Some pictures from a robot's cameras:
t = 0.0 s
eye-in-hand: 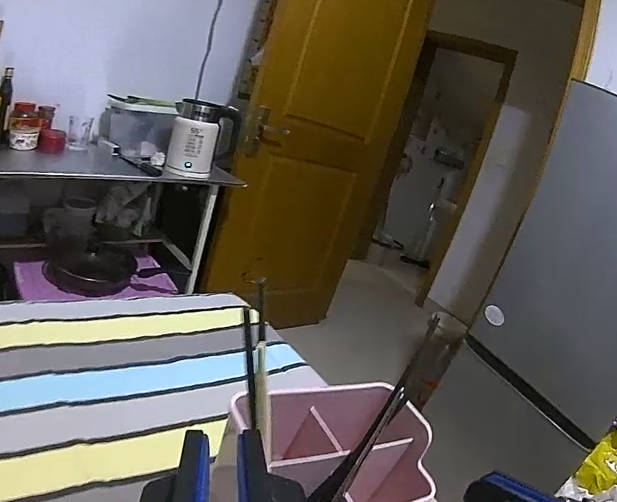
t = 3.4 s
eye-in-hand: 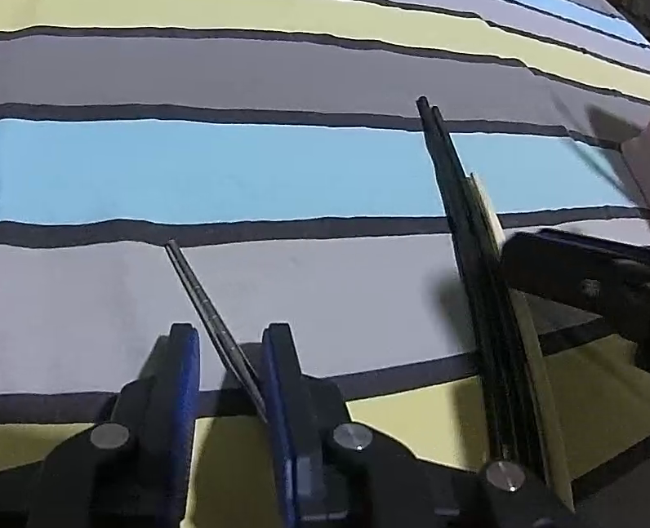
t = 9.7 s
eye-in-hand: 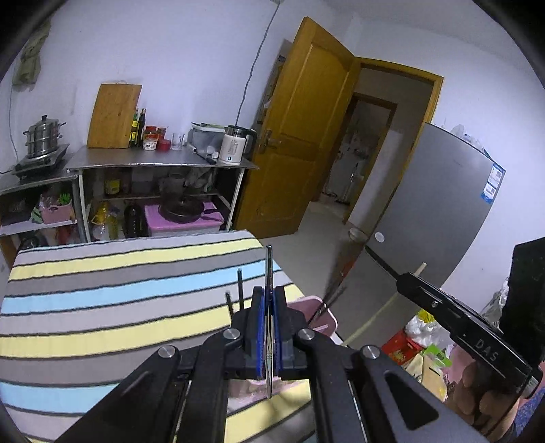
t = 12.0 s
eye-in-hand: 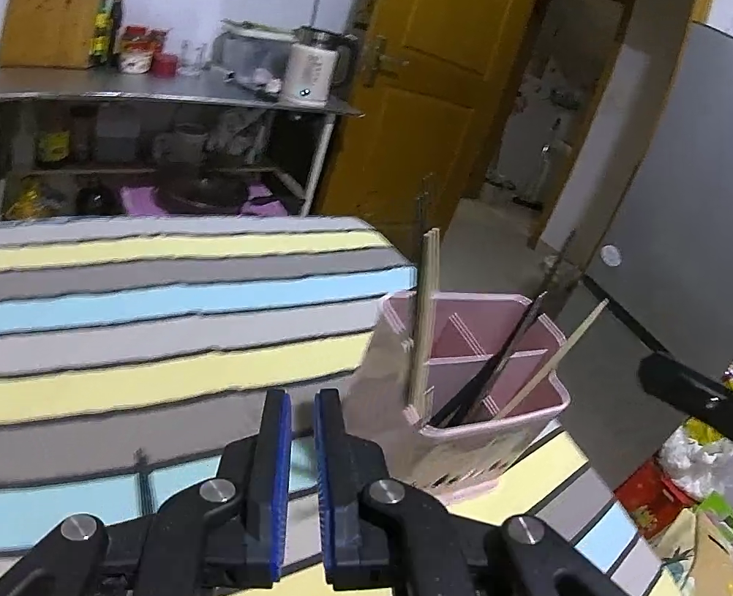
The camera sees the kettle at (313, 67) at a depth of 1194 mm.
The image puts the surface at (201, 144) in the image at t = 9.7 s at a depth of 1289 mm.
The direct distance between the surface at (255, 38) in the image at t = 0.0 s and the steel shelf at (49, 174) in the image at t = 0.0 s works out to 1134 mm.
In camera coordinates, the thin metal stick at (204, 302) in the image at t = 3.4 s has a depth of 135 mm.
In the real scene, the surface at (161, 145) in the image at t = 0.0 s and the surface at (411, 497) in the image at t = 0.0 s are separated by 1370 mm, point to point.
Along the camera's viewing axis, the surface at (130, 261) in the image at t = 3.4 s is 133 mm out.
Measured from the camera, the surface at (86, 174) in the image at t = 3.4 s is 142 mm away.
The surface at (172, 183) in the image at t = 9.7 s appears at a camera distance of 1364 mm.
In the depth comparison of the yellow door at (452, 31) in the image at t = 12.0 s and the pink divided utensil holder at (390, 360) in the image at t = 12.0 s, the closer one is the pink divided utensil holder.
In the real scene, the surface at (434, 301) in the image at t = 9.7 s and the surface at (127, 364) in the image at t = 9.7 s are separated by 408 mm, point to point.
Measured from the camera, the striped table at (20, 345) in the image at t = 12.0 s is 305 mm away.
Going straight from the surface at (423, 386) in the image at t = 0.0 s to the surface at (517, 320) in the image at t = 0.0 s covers 1089 mm.
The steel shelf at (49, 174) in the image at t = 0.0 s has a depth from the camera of 986 mm.
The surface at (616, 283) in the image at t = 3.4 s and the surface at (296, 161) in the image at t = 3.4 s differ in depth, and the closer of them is the surface at (616, 283) in the image at t = 3.4 s.
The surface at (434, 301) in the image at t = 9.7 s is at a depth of 115 mm.
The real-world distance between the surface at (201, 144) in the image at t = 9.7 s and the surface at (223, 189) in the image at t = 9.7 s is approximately 422 mm.
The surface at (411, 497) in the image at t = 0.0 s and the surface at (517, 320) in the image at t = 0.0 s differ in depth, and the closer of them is the surface at (411, 497) in the image at t = 0.0 s.
